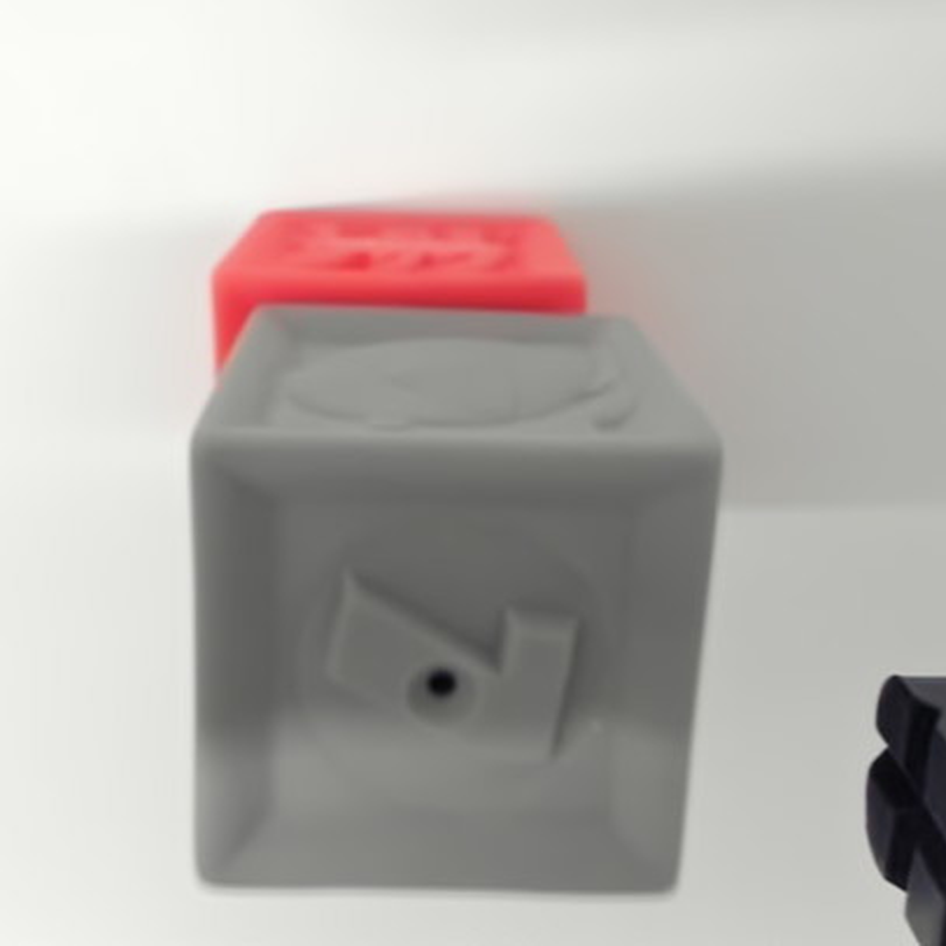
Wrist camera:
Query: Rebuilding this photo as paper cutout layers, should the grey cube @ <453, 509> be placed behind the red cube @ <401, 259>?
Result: No.
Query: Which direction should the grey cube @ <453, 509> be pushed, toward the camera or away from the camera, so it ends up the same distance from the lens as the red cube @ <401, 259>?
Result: Away from the camera.
